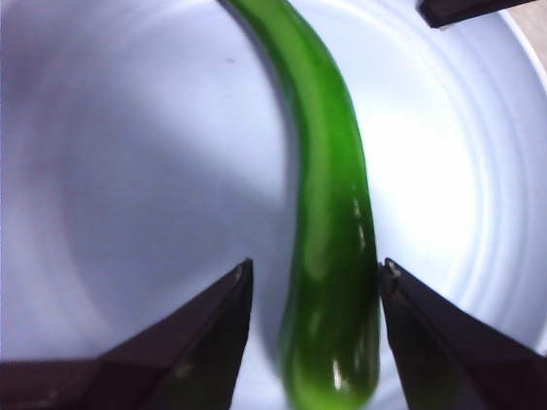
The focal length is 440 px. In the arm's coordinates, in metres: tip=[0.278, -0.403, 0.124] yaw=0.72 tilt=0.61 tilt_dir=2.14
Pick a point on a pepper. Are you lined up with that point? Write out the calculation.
Pepper: at (325, 233)
Spot straight below the gripper: (311, 277)
Gap right in the picture ≈ 0.006 m
Gap up in the picture ≈ 0.016 m
Picture right, in the arm's axes = (cos(yaw), sin(yaw)) = (cos(0.72), sin(0.72)) = (0.752, 0.659)
Picture up, in the arm's axes = (-sin(yaw), cos(yaw)) = (-0.659, 0.752)
Move = gap right × picture right + gap up × picture up = 0.006 × (0.752, 0.659) + 0.016 × (-0.659, 0.752) = (-0.006, 0.016) m
New position = tip + move = (0.278, -0.403) + (-0.006, 0.016) = (0.272, -0.387) m
Distance to move = √((-0.006)² + 0.016²) = 0.017 m
Lined up (within 0.02 m)? 0.017 < 0.02, so yes
